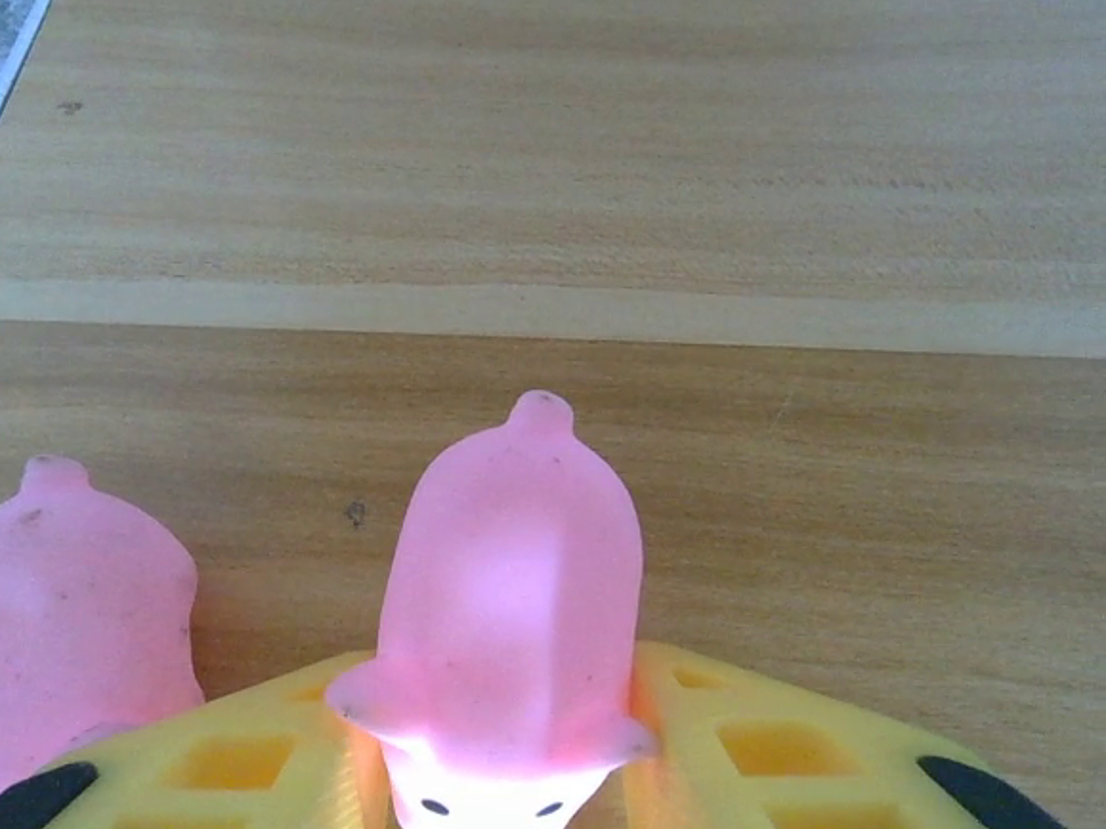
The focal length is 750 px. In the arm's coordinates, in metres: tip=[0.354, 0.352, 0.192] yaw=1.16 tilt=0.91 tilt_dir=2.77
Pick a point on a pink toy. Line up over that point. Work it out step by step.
Pink toy: at (491, 694)
Where the gripper would land: (505, 680)
Offset right in the picture ≈ 0.000 m
Offset up in the picture ≈ -0.003 m
Picture right, in the arm's axes = (cos(yaw), sin(yaw)) = (cos(1.16), sin(1.16)) = (0.399, 0.917)
Picture up, in the arm's axes = (-sin(yaw), cos(yaw)) = (-0.917, 0.399)
Move = offset right · picture right + offset up · picture up = 0.000 · (0.399, 0.917) + (-0.003) · (-0.917, 0.399) = (0.003, -0.001) m
Target = tip + move = (0.354, 0.352) + (0.003, -0.001) = (0.357, 0.351) m
Length of the move = √(0.003² + (-0.001)²) = 0.003 m
Already lined up (within 0.02 m)? 0.003 < 0.02, so yes
